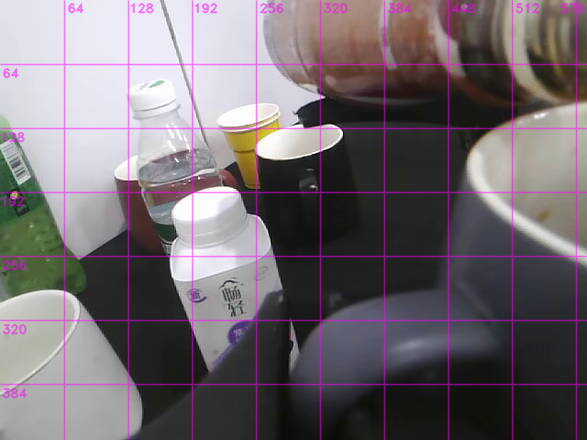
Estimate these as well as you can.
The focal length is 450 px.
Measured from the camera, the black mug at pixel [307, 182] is 14.0 in away.
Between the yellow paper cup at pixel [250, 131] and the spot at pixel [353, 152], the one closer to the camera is the yellow paper cup at pixel [250, 131].
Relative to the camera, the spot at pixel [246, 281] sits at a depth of 9.3 in.
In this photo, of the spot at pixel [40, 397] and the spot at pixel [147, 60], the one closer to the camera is the spot at pixel [40, 397].
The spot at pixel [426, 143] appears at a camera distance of 20.9 in.
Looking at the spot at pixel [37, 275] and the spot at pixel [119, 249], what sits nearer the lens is the spot at pixel [37, 275].
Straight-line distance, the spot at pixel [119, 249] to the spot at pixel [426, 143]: 14.1 in.
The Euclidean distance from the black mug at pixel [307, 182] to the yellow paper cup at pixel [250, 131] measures 5.7 in.
